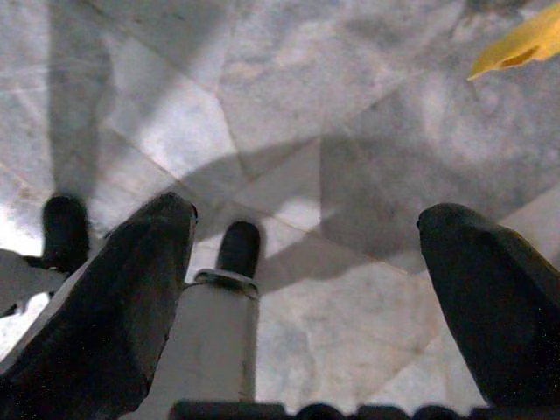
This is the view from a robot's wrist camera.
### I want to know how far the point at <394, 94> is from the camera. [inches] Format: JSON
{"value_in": 25}

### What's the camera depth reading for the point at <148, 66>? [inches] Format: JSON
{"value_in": 24}

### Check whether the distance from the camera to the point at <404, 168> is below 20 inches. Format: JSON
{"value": false}

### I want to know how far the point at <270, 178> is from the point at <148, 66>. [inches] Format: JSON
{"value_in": 11}

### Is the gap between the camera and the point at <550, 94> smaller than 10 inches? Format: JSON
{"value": false}

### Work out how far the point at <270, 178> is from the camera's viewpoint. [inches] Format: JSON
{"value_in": 25}

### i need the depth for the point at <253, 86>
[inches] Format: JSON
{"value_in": 25}

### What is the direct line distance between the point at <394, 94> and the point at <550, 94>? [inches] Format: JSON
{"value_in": 12}

